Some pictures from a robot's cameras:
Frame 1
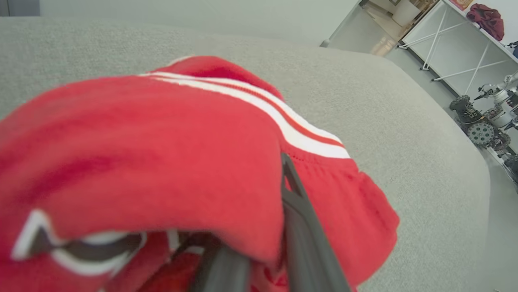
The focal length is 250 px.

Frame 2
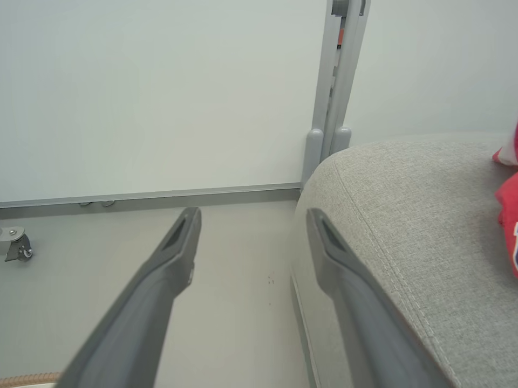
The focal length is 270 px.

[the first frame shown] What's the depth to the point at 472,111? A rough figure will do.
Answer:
2.5 meters
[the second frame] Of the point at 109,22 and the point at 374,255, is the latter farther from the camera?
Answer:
no
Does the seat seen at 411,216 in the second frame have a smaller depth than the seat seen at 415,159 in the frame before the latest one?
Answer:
yes
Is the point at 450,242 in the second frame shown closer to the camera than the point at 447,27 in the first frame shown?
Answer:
yes
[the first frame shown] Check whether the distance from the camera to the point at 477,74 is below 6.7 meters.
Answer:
yes
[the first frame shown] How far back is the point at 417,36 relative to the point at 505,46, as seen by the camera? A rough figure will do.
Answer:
0.8 meters
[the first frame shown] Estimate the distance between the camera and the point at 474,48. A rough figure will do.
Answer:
2.8 meters
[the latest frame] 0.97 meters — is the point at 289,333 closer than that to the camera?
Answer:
yes
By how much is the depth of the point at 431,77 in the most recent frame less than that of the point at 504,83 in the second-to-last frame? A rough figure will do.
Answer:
1.7 meters
